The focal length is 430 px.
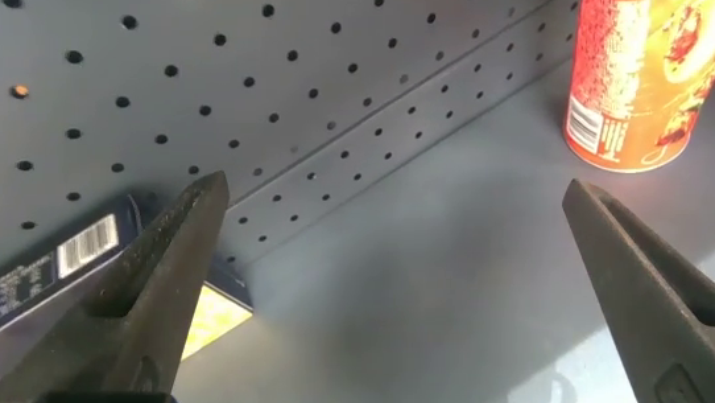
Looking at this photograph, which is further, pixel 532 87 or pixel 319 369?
pixel 532 87

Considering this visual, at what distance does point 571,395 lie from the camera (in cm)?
19.9

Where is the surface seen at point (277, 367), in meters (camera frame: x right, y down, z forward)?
(-0.046, 0.097, 0.248)

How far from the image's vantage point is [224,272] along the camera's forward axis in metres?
0.262

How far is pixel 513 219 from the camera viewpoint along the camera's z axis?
25.6 cm

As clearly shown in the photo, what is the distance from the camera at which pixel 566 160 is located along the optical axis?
0.268m

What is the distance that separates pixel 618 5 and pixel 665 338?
148 millimetres

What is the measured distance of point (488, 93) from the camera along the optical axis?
0.294 metres

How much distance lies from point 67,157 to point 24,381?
0.153 metres

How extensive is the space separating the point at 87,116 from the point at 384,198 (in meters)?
0.174

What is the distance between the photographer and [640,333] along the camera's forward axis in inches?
3.50

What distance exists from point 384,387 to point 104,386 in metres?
0.183

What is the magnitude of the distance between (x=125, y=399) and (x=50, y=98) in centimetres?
15.4

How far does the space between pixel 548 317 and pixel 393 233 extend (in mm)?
101

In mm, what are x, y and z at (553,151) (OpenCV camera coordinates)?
(125, -32, 274)

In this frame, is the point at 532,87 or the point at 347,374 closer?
the point at 347,374

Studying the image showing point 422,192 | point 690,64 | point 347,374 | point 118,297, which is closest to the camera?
point 118,297

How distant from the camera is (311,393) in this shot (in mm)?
234

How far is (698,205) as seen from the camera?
232mm

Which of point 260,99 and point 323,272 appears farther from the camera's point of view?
point 323,272

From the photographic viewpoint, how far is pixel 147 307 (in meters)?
0.080

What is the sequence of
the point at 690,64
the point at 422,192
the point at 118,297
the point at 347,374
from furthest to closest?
the point at 422,192 → the point at 347,374 → the point at 690,64 → the point at 118,297

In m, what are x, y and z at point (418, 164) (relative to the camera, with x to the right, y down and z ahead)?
(0.042, -0.025, 0.297)
